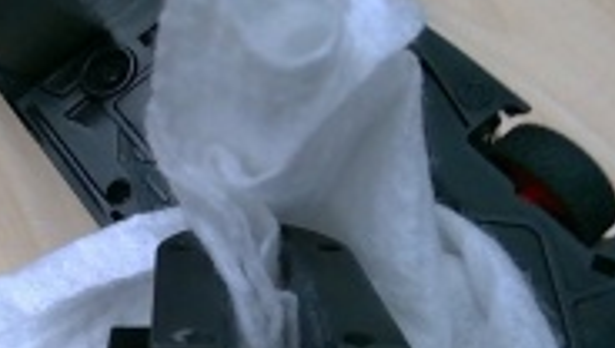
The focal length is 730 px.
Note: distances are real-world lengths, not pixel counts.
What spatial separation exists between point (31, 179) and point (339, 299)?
0.347ft

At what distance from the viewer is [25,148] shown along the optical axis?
0.167 metres

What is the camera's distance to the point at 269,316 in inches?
3.42

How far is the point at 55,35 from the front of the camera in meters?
0.129

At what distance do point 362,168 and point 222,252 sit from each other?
0.022 metres

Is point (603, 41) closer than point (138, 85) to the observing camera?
No

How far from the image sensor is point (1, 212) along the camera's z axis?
6.09 inches

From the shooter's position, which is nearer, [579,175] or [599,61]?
[579,175]

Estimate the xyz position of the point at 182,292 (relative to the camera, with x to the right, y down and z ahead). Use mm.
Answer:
(-14, 13, 80)

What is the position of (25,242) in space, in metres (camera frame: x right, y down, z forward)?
(-0.061, 0.015, 0.150)

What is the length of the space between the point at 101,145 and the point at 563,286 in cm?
8.2

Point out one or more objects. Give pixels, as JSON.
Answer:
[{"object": "crumpled white wipe", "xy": [285, 85]}]

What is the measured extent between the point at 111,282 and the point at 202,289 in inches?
0.72

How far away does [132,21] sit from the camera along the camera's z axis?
0.146 metres

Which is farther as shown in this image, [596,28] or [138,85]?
[596,28]

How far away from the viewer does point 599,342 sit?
96 mm

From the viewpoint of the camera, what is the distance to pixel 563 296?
3.83 inches

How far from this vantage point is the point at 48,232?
0.499ft
